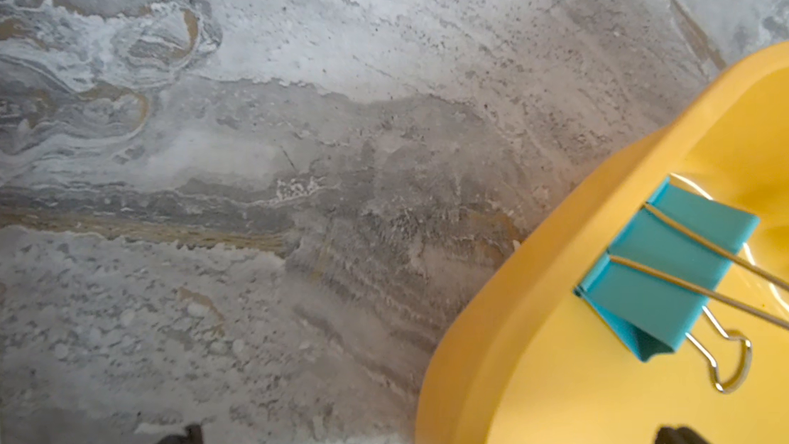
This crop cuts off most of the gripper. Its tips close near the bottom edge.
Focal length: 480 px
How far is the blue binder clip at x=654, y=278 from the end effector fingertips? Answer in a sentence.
It's 3.2 in.

